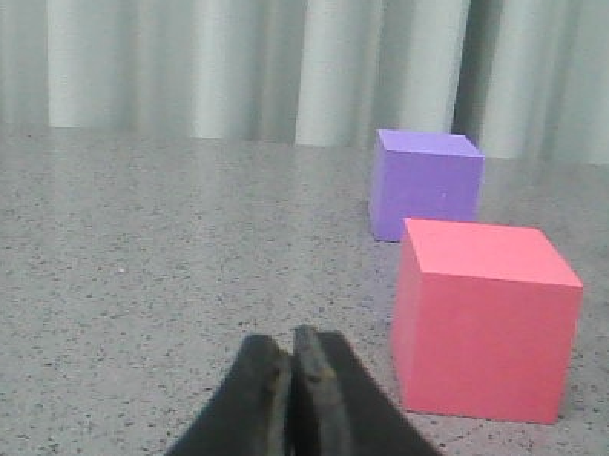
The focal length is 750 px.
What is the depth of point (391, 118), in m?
0.724
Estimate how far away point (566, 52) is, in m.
0.721
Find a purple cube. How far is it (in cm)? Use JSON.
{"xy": [427, 172], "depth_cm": 46.4}
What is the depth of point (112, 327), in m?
0.346
